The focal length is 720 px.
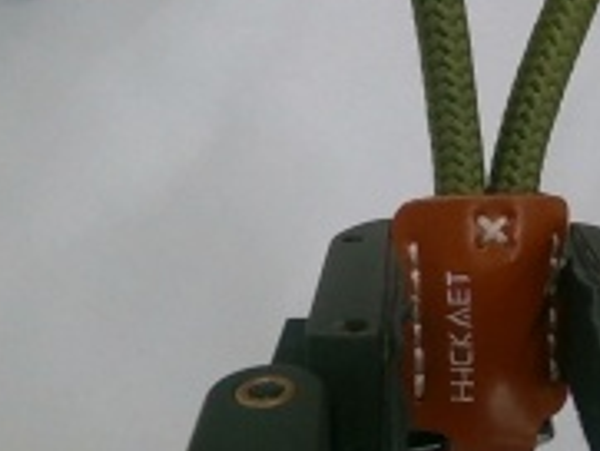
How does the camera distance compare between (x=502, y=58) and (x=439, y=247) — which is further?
(x=502, y=58)

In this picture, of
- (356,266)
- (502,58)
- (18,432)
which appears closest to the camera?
(356,266)

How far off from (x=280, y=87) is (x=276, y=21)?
0.025 metres

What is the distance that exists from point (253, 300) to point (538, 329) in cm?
12.4

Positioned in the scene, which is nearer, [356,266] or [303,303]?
[356,266]

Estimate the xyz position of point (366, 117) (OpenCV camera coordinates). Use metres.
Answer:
(0.023, -0.035, 0.241)

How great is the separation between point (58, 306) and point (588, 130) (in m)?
0.180

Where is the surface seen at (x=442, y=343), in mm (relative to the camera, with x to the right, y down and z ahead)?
(20, 17, 100)

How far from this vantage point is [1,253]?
217mm

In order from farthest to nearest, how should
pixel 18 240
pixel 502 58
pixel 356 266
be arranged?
pixel 502 58 > pixel 18 240 > pixel 356 266

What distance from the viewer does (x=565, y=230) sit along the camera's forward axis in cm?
10.5

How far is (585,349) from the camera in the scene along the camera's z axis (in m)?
0.089

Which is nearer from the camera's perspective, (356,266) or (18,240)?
(356,266)

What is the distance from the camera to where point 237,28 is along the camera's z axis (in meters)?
0.250

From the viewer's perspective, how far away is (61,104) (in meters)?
0.235

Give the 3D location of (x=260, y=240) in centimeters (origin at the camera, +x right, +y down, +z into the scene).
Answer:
(-1.1, 0.5, 22.2)

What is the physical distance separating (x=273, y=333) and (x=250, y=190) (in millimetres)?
45

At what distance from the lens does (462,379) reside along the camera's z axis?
0.100m

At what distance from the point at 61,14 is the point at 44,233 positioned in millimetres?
73

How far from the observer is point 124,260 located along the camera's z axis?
21.8 cm

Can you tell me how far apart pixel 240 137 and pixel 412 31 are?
0.240ft

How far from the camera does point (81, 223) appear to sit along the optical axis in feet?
0.726

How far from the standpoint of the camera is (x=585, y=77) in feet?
0.834
